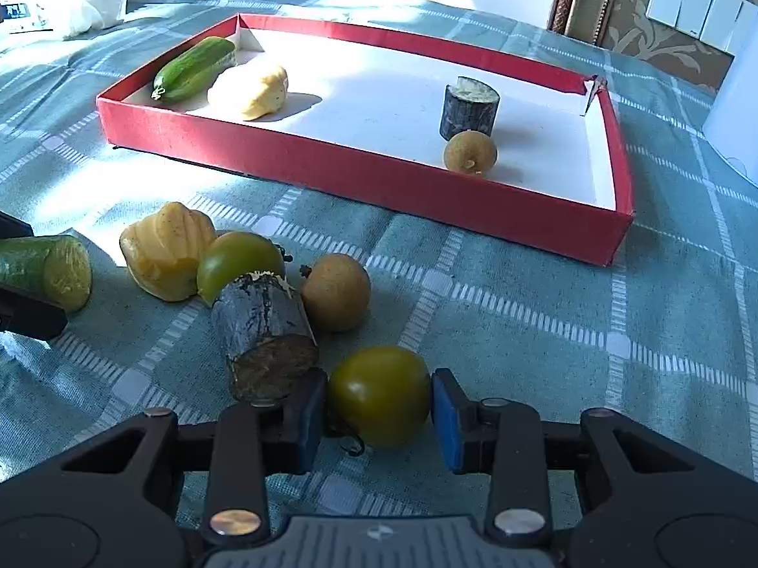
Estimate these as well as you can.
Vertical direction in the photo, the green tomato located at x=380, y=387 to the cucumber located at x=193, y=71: up.
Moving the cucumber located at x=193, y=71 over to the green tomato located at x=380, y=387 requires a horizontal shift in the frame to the right.
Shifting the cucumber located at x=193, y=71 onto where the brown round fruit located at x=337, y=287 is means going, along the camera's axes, 11.3 centimeters right, 14.3 centimeters down and 12.0 centimeters back.
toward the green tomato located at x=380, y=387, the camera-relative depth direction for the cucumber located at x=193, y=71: closer
